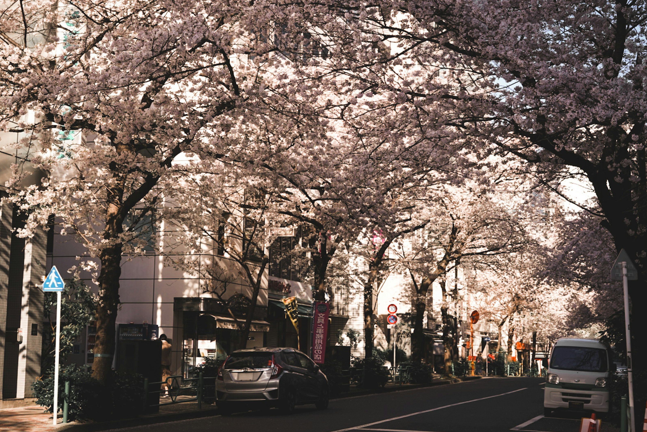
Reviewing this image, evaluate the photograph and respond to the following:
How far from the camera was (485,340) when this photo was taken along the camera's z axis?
75080 mm

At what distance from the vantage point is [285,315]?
1499 inches

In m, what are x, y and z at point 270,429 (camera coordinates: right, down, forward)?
(-1.05, 4.26, 15.22)

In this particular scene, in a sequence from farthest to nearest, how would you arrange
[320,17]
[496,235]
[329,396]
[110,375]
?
1. [496,235]
2. [329,396]
3. [110,375]
4. [320,17]

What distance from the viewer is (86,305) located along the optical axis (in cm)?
2646

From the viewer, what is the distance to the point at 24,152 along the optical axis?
20.8 meters

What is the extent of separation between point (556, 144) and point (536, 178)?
559 centimetres

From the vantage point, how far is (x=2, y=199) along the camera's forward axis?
1823 centimetres

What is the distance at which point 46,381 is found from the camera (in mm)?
16301

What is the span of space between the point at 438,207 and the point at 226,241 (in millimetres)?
13898

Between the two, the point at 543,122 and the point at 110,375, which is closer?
the point at 543,122

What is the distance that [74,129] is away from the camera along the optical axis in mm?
16324

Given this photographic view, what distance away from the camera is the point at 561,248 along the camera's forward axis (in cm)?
3573

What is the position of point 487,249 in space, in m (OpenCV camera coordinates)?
(8.57, 1.76, 39.61)

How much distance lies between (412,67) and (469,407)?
10.2 m

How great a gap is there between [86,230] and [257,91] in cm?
756

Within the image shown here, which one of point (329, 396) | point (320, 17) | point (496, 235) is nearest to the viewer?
point (320, 17)

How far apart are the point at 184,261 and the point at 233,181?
752 centimetres

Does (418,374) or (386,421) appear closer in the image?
(386,421)

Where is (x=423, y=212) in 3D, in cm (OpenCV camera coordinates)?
(476, -19, 3599)

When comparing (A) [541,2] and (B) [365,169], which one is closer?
(A) [541,2]

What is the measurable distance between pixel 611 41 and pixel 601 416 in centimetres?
1058

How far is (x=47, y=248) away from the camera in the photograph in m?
31.2
